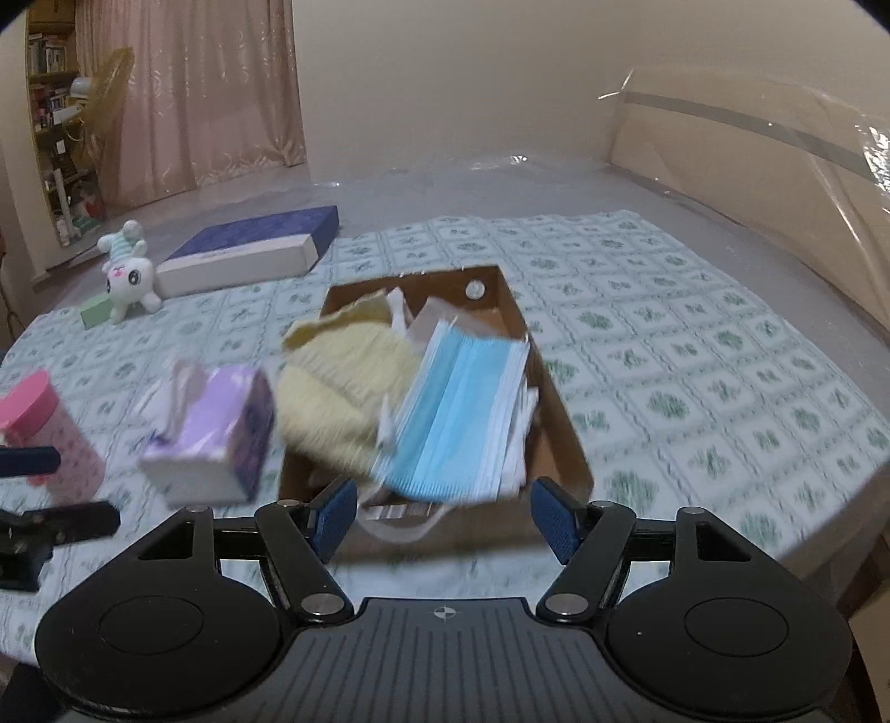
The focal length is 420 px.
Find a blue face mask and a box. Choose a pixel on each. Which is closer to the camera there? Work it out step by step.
Blue face mask: pixel (452, 422), depth ≈ 32.1 cm
Box: pixel (502, 523), depth ≈ 27.6 cm
Comparison: 27.6 < 32.1
Closer to the camera: box
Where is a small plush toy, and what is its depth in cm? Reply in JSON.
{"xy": [128, 270], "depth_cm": 60.4}
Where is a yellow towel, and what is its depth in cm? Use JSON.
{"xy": [347, 360], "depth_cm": 33.8}
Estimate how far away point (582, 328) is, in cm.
53.2
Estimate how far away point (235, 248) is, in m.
0.702
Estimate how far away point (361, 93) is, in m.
1.199
